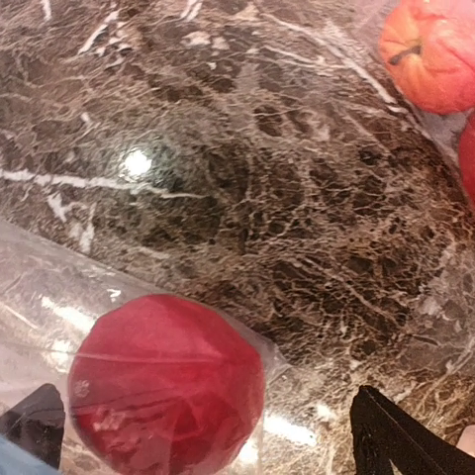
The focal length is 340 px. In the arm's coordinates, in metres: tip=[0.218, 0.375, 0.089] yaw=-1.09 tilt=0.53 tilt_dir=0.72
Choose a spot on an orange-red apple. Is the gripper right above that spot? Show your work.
Orange-red apple: pixel (441, 49)
Spot straight below the gripper: (207, 410)
Offset right in the picture: about 0.101 m
Offset up in the picture: about 0.133 m
Picture right, in the arm's axes = (cos(yaw), sin(yaw)) = (cos(-1.09), sin(-1.09)) = (0.462, -0.887)
Picture up, in the arm's axes = (-sin(yaw), cos(yaw)) = (0.887, 0.462)
Move = offset right * picture right + offset up * picture up = 0.101 * (0.462, -0.887) + 0.133 * (0.887, 0.462) = (0.165, -0.028) m
Target = tip + move = (0.218, 0.375) + (0.165, -0.028) = (0.383, 0.347) m
Distance to move = sqrt(0.165^2 + (-0.028)^2) = 0.167 m
Lined up (within 0.02 m)? 0.167 >= 0.02, so no
